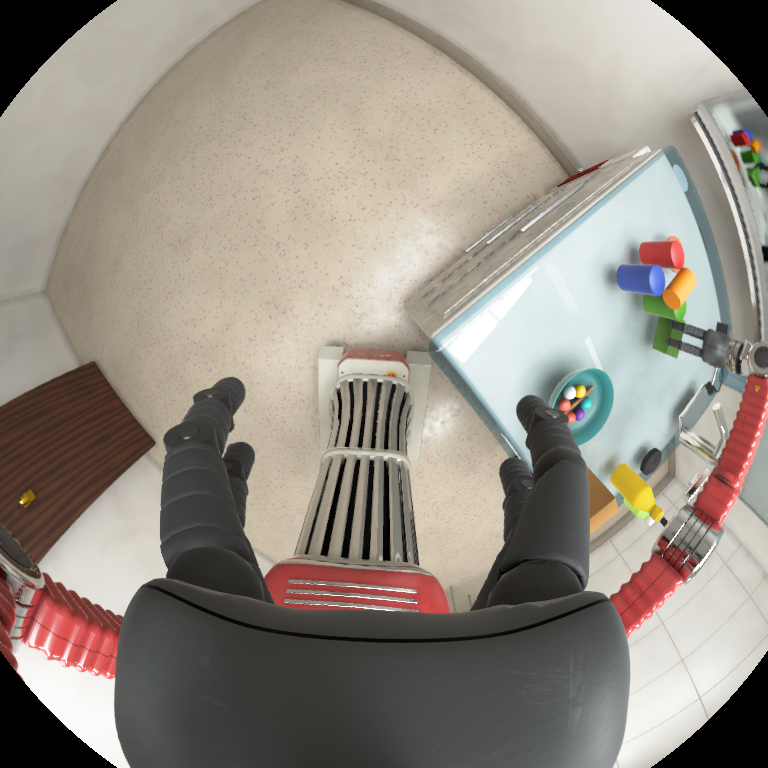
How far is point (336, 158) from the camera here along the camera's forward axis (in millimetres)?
977

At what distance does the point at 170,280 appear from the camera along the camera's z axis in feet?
3.76

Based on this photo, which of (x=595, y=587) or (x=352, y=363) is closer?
(x=352, y=363)

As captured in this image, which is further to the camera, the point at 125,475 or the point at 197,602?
the point at 125,475

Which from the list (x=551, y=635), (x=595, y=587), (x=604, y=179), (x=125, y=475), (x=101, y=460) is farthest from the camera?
(x=595, y=587)

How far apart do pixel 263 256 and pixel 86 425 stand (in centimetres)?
154.7

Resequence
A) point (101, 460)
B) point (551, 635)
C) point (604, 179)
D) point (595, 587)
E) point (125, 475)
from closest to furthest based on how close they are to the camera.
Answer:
point (551, 635) < point (604, 179) < point (101, 460) < point (125, 475) < point (595, 587)

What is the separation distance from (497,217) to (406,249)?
46.4 centimetres

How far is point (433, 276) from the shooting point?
46.06 inches

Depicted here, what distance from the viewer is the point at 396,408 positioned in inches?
38.83

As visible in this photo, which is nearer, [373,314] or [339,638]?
[339,638]

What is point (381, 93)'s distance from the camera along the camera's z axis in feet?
2.75

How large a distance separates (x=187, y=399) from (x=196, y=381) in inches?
6.02

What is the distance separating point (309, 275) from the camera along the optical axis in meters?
1.17

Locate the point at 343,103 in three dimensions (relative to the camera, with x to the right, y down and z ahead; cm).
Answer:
(-19.4, -134.4, 86.1)

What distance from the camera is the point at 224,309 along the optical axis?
121.2cm

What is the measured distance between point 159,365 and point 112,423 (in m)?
0.59

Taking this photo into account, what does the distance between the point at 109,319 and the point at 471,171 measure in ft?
7.52

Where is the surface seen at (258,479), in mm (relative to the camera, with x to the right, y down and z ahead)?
(-775, 590, 1555)

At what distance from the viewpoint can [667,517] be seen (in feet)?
4.54

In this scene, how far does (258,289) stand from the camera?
1.18 meters

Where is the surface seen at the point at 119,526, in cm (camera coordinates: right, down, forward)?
(-163.0, 87.8, 102.3)

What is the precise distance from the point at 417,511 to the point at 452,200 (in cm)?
171.4
